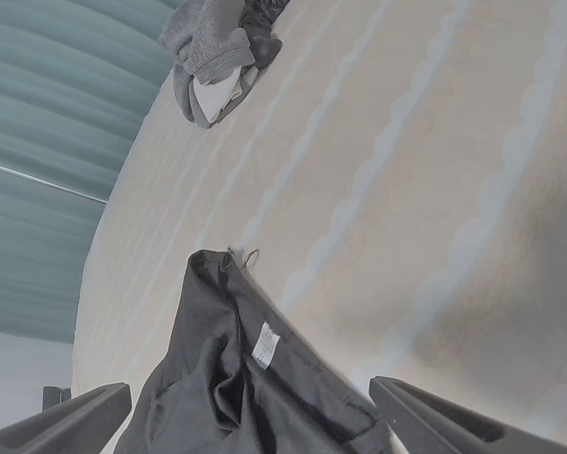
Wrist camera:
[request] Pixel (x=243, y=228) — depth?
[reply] 0.244 meters
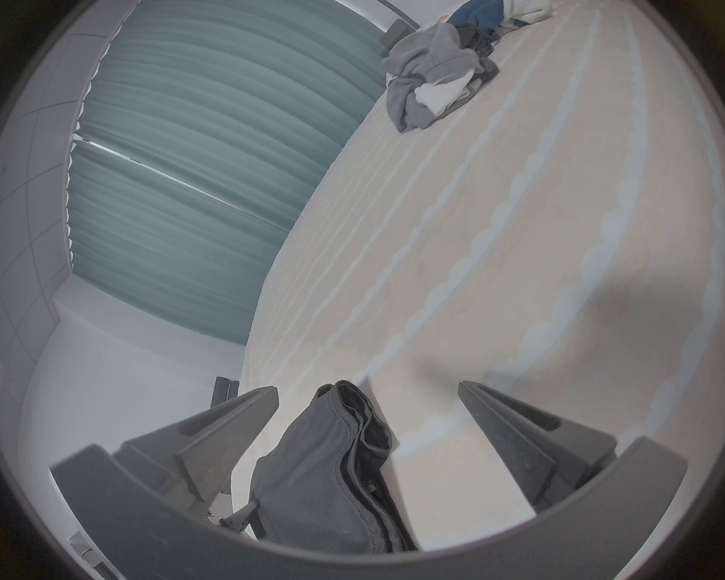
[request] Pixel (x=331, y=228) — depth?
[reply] 0.455 meters
